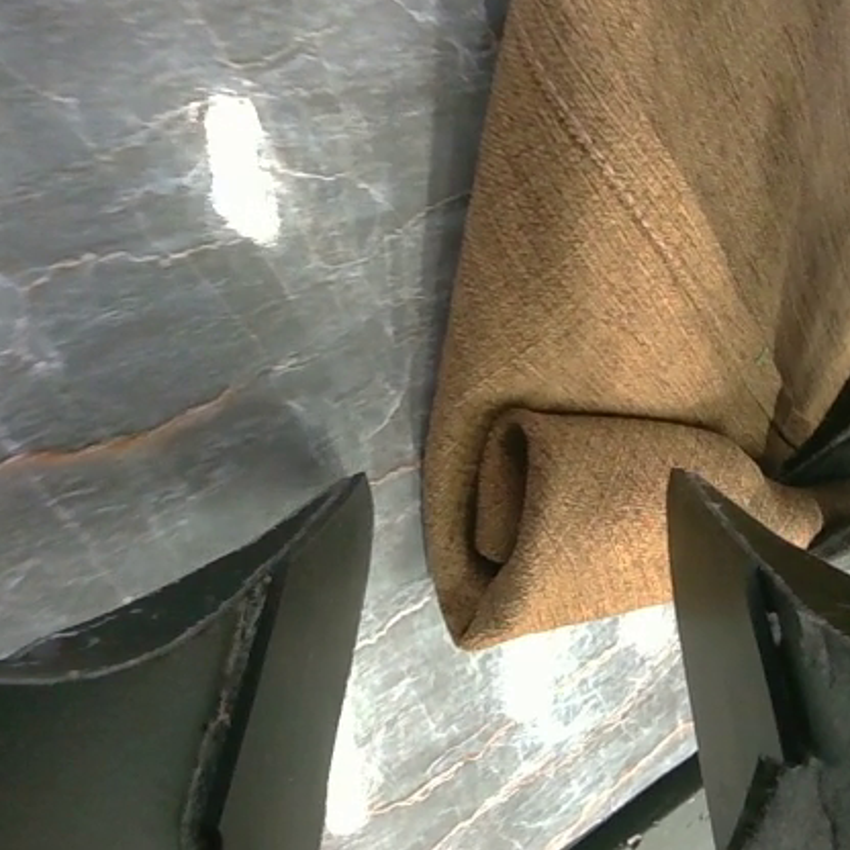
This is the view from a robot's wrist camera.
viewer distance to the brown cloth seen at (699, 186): 182 millimetres.
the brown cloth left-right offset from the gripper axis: Right 41 millimetres.
